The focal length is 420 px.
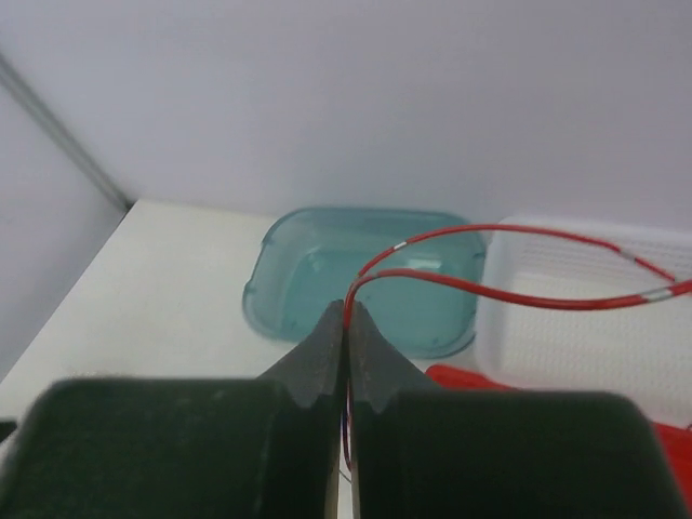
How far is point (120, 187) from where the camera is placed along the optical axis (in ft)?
3.172

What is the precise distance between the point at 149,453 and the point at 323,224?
0.740m

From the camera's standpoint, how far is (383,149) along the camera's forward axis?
0.621 metres

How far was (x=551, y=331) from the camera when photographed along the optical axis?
0.629 meters

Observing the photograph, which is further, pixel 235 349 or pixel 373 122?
pixel 235 349

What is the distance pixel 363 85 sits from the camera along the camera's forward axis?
54.1 cm

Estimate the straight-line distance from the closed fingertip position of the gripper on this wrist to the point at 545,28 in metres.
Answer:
0.421

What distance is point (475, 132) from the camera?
54.6 cm

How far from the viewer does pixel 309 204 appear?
792mm

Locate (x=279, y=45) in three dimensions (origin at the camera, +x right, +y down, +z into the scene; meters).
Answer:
(-0.086, -0.277, 0.530)

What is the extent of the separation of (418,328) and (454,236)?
0.162 metres

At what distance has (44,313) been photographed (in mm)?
879

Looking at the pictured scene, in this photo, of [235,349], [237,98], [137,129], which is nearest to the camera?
[237,98]

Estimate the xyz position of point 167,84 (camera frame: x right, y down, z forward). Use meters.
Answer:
(-0.279, -0.279, 0.648)

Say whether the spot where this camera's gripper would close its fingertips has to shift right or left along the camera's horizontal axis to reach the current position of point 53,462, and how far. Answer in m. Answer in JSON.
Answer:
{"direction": "left", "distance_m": 0.020}

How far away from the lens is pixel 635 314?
623mm

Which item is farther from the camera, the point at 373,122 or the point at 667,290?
the point at 667,290

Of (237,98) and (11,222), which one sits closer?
(237,98)

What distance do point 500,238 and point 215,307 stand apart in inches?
19.81

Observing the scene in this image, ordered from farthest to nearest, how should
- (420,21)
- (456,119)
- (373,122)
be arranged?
(373,122) > (456,119) > (420,21)

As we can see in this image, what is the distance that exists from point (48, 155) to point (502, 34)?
2.799ft

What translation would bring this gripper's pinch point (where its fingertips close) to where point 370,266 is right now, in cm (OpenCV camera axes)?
(4.2, -1.5, 59.4)

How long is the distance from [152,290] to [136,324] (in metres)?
0.075

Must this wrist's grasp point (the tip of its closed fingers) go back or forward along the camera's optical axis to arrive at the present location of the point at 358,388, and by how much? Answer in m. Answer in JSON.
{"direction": "back", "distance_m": 0.074}

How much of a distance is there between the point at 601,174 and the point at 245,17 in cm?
48.9

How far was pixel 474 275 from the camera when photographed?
66.9cm

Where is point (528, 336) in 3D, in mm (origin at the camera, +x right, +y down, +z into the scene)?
(271, 107, 631)
